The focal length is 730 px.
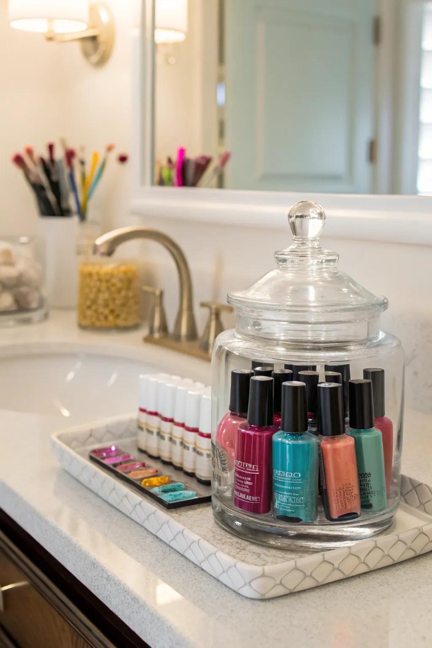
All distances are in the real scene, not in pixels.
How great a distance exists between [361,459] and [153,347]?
2.51ft

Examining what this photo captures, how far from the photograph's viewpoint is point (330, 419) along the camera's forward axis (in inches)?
22.2

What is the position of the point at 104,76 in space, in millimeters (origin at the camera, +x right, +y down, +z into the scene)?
(-255, -569, 1675)

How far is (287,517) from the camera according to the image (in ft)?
1.89

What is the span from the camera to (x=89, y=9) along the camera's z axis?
1.63m

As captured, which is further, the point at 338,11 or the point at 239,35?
the point at 239,35

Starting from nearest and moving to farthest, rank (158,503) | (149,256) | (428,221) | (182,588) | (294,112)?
(182,588)
(158,503)
(428,221)
(294,112)
(149,256)

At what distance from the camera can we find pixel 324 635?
0.49m

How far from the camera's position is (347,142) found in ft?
3.40

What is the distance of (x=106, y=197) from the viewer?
1709 mm

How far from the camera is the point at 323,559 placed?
0.55 m

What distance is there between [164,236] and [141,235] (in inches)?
2.0

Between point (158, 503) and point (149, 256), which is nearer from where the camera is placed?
point (158, 503)

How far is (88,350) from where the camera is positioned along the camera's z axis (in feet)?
4.40

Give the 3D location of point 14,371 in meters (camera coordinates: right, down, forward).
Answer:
(-0.37, 0.09, 1.35)

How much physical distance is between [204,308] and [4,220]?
2.23ft

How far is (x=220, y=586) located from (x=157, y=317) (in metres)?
0.86

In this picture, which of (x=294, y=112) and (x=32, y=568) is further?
(x=294, y=112)

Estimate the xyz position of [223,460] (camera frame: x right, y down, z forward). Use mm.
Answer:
(7, 119, 637)

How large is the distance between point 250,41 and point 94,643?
3.23 feet

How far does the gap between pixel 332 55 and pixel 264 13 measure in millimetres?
216

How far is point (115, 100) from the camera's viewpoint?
1.65 meters

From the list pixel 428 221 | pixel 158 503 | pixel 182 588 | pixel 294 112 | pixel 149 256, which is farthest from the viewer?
pixel 149 256
